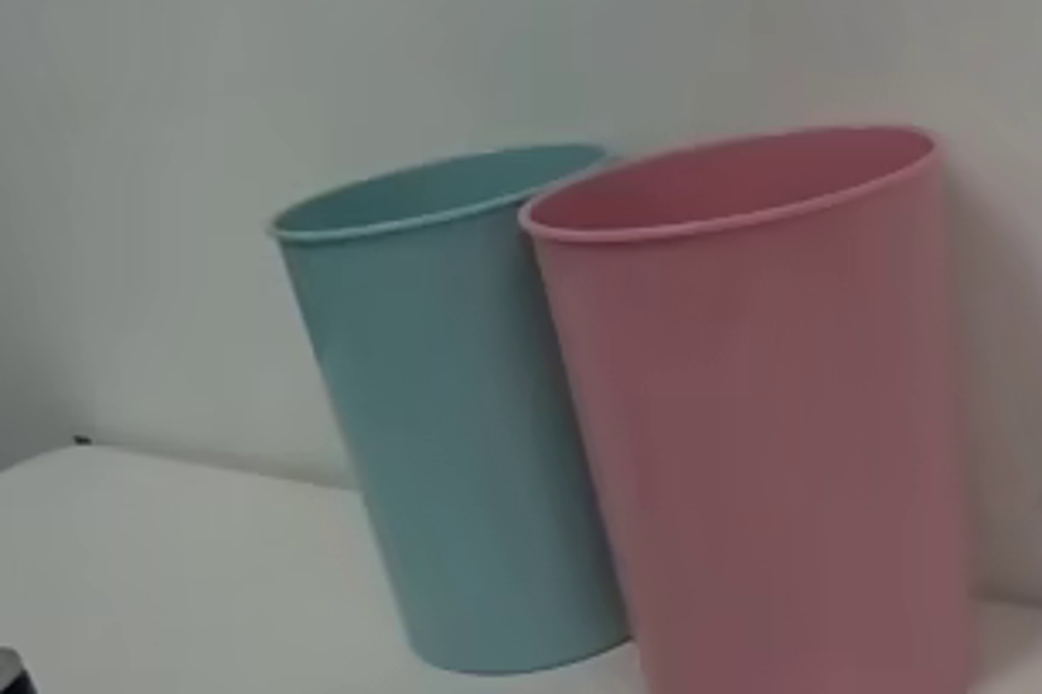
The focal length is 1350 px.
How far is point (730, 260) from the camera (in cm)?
44.4
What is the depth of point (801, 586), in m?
0.505
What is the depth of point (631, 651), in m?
0.651
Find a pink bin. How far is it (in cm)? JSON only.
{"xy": [764, 389], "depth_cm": 46.6}
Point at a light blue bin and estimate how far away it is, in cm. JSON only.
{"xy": [430, 328], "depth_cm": 56.4}
